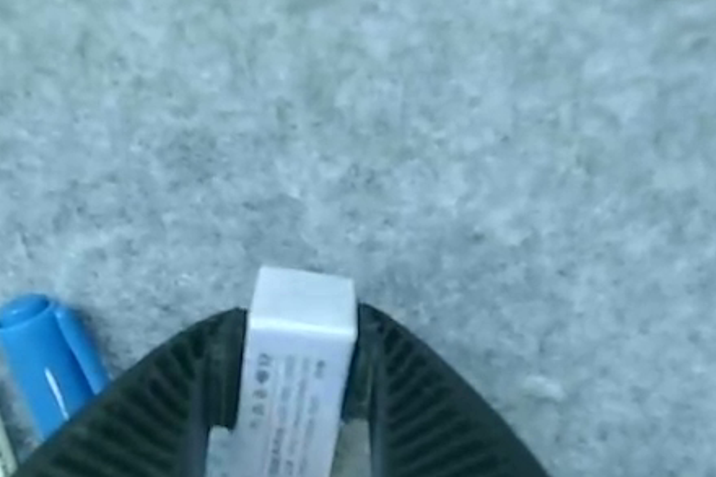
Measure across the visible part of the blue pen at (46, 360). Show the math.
Physical size: about 1.4 cm
Opposite edges: (14, 375), (91, 341)
Size in the image = sqrt((91 - 14)^2 + (375 - 341)^2) = 84 px
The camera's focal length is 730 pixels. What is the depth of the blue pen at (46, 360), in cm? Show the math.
Depth = focal length * physical size / size in the image = 730 * 1.4 / 84 = 12.2 cm
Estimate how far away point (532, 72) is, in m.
0.118
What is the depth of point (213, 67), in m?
0.123
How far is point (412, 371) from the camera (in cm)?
10.8
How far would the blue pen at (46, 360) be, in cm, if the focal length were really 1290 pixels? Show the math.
Depth = focal length * physical size / size in the image = 1290 * 1.4 / 84 = 21.5 cm
